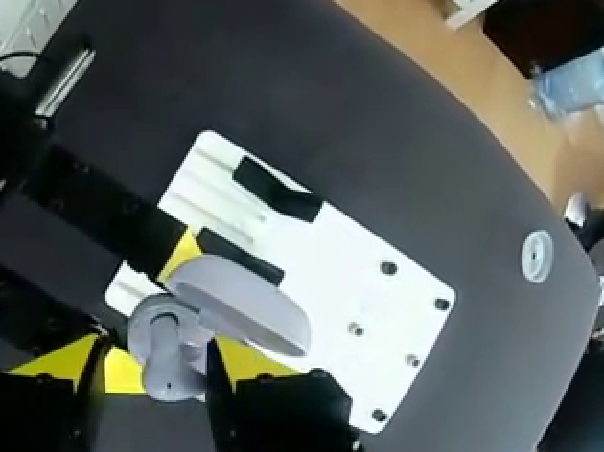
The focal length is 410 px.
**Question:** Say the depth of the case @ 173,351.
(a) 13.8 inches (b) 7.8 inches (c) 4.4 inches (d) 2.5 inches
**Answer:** (c) 4.4 inches

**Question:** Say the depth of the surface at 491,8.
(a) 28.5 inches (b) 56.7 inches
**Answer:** (b) 56.7 inches

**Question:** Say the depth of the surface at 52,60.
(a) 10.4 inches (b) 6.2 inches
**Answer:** (a) 10.4 inches

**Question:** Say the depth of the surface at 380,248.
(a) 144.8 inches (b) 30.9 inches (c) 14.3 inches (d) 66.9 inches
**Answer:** (c) 14.3 inches

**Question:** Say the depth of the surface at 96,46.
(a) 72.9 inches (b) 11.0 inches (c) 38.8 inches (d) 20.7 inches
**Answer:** (b) 11.0 inches

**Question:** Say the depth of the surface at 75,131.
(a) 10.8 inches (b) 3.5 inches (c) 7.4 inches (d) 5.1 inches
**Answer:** (a) 10.8 inches

